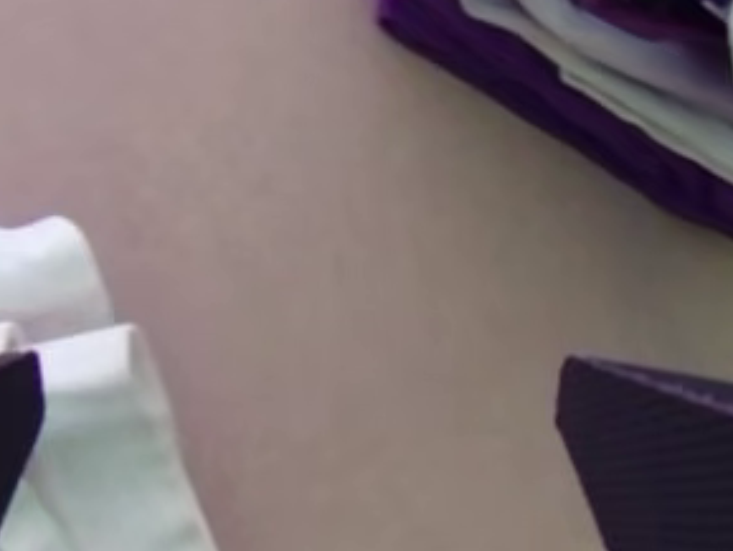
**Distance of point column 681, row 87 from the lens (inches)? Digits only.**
16.5

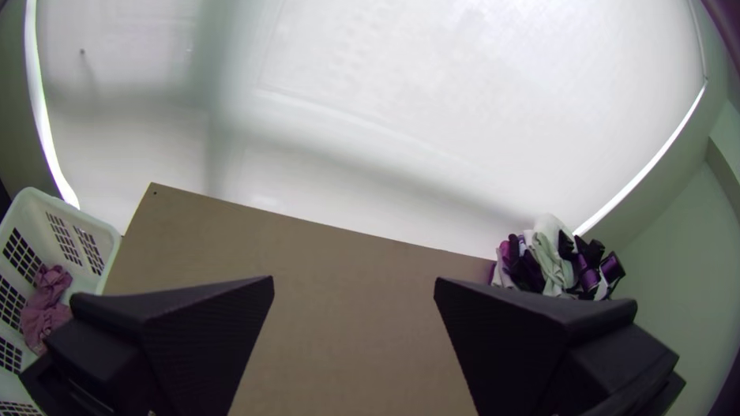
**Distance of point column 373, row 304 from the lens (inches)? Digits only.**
20.4

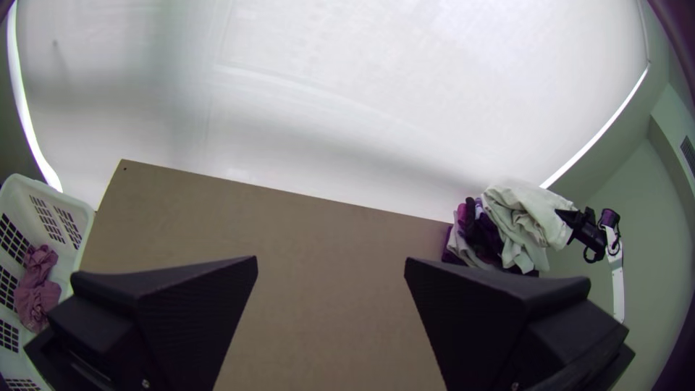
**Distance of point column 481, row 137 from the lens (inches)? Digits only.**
23.5

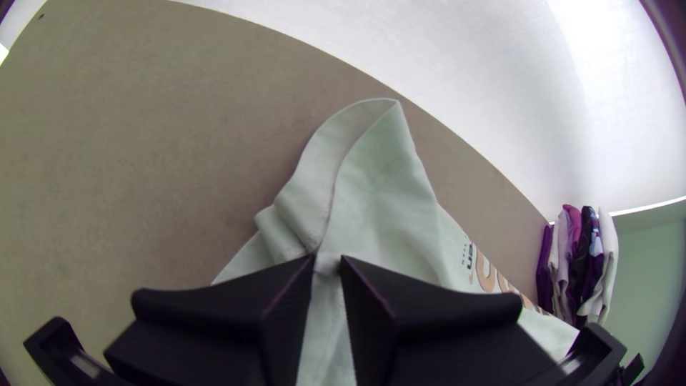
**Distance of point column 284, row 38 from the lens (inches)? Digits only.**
5.9

